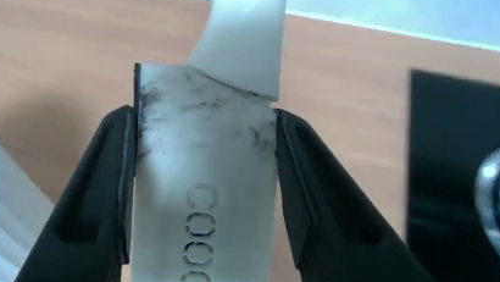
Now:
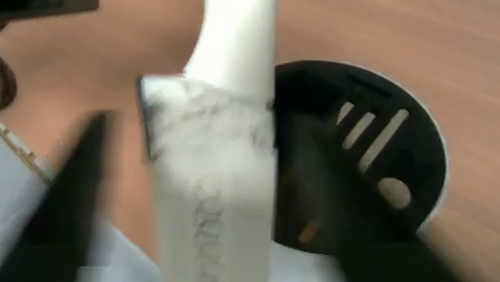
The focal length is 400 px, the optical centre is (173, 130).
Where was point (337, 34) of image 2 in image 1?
[42, 60]
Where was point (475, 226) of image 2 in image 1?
hidden
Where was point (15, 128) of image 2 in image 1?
out of view
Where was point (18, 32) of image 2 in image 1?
out of view
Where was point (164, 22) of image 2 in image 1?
out of view
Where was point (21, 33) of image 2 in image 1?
out of view
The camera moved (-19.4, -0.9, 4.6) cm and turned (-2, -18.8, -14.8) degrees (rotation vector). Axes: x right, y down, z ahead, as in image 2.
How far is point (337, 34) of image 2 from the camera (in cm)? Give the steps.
In image 1: (42, 60)
Lens distortion: small
With the camera's turn undone = (42, 60) rotated by (2, 18.8, 14.8) degrees = (199, 35)
Disparity in x = 199 - 337 = -138 px
Pixels from centre = 199 - 173 = 26 px
Depth = (focal length * move right - pixels from centre * move ahead) / disparity = (400 * (-19.4) - 26 * 4.6) / (-138) = (-7760 - 119.6) / (-138) = -7879.6 / (-138) = 57.1 cm
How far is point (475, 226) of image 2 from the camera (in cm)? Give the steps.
In image 1: hidden, so can't triangulate
Estimated depth ≈ 37.9 cm
